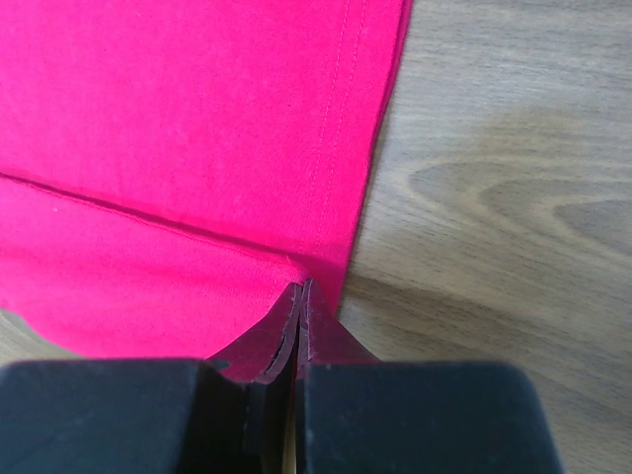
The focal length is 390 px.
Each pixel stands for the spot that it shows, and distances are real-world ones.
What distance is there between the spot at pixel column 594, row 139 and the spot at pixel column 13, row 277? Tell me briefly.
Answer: Around 29.3 centimetres.
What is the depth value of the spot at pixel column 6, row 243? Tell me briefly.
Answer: 22.8 centimetres or so.
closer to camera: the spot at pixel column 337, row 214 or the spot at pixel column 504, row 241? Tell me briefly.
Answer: Looks like the spot at pixel column 504, row 241.
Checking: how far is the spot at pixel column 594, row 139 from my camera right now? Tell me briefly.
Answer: About 12.1 centimetres.
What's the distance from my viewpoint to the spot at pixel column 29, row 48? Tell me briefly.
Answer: 20.9 centimetres or so.
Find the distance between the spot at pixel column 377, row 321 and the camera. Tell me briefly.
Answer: About 16.0 centimetres.
